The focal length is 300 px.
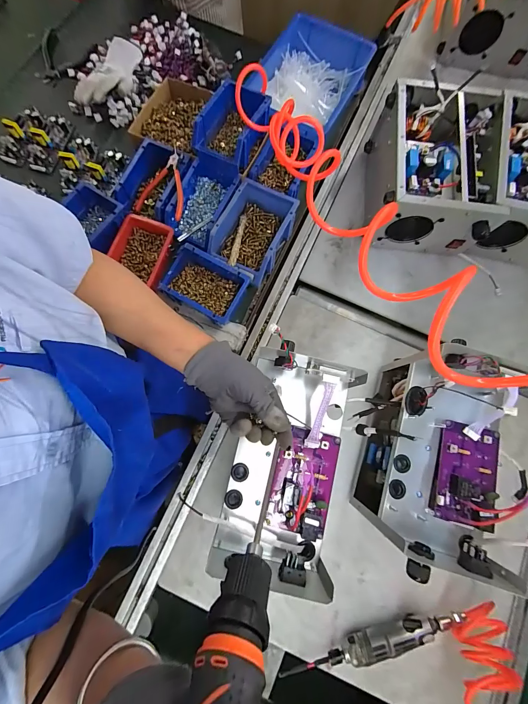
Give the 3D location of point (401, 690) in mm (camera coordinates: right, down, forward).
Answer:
(228, 561, 501)

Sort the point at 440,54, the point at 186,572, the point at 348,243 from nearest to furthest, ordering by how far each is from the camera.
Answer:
the point at 186,572, the point at 348,243, the point at 440,54

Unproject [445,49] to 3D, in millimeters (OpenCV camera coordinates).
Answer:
(462, -773, 754)

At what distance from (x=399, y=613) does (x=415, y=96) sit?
0.966m

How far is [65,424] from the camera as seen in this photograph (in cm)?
25.0

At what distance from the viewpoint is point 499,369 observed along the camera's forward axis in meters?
0.414

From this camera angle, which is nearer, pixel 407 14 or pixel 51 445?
pixel 51 445

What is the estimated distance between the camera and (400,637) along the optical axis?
0.496 m

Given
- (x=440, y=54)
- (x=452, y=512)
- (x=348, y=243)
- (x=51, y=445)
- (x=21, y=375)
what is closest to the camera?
(x=21, y=375)

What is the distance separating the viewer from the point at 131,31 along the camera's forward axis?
2.432 feet

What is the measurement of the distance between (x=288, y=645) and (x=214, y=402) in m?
0.471

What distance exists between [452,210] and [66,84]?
92.1 centimetres

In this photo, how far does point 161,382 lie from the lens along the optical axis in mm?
453

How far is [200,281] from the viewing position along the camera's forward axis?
586 mm

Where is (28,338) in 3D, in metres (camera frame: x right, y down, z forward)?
(-0.172, -0.010, 0.217)

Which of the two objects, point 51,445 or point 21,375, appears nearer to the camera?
point 21,375

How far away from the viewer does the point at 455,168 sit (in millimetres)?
559

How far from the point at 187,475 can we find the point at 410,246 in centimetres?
65.9

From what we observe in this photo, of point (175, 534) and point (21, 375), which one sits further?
point (175, 534)

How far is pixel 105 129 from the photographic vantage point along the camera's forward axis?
0.703 meters

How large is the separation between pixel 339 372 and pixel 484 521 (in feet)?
0.903

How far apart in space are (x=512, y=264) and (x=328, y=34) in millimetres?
673

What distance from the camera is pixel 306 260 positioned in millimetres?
660
